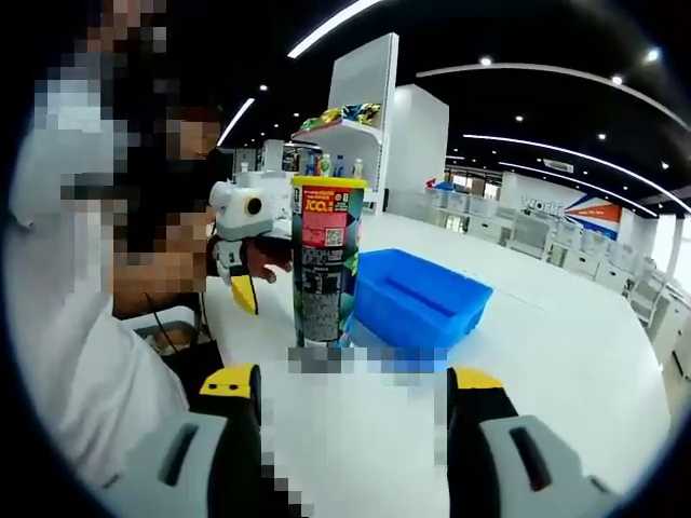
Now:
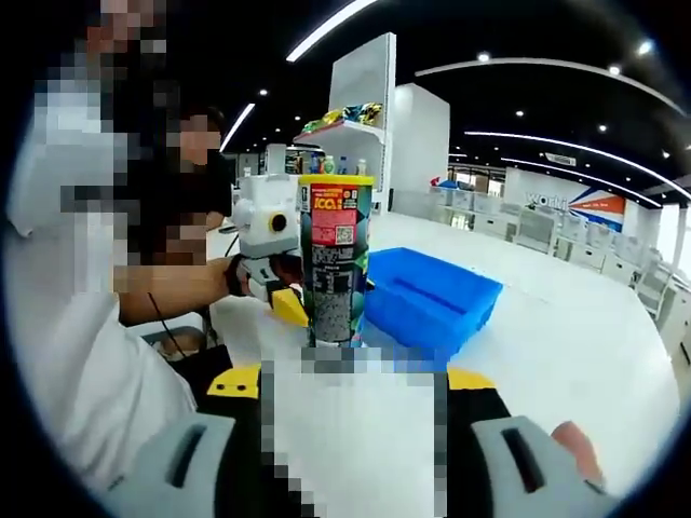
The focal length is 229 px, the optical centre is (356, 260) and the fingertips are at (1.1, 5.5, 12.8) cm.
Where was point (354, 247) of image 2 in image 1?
[344, 249]
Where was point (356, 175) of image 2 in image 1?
[350, 176]
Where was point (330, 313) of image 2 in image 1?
[319, 313]
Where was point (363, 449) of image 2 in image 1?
[350, 449]
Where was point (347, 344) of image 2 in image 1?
[334, 344]
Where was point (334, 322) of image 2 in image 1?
[322, 321]
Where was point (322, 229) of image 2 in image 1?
[312, 230]
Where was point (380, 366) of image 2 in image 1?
[367, 366]
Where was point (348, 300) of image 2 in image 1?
[336, 301]
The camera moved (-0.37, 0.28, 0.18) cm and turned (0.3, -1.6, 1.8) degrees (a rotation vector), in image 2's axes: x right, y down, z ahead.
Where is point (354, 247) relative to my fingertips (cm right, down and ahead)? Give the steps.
Match in image 1: (344, 249)
Lens distortion: small
Corrected for the turn = (344, 249) rotated by (-0.3, 1.6, -1.8) degrees = (350, 250)
Shift in x = 350 - 354 = -4 px, too small to triangulate
Estimated depth ~ 19.5 cm
Right of the camera = (x - centre x) * depth / focal length = (354 - 356) * 19.5 / 229 = -0.2 cm
Down from the camera = (y - centre y) * depth / focal length = (247 - 260) * 19.5 / 229 = -1.1 cm
Offset = (right, down, depth) - fingertips = (-0.2, -1.1, 19.5) - (1.1, 5.5, 12.8) = (-1.3, -6.6, 6.7) cm
Would the fingertips close on that exact spot? no
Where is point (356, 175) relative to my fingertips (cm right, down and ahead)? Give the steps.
Match in image 1: (350, 176)
Lens distortion: small
Corrected for the turn = (350, 176) rotated by (-0.3, 1.6, -1.8) degrees = (354, 178)
Shift in y = 178 - 175 = 3 px, too small to triangulate
Estimated depth ~ 20.7 cm
Right of the camera ~ -0.1 cm
Down from the camera ~ -8.1 cm
Offset = (right, down, depth) - fingertips = (-0.1, -8.1, 20.7) - (1.1, 5.5, 12.8) = (-1.2, -13.6, 7.9) cm
Would the fingertips close on that exact spot? no
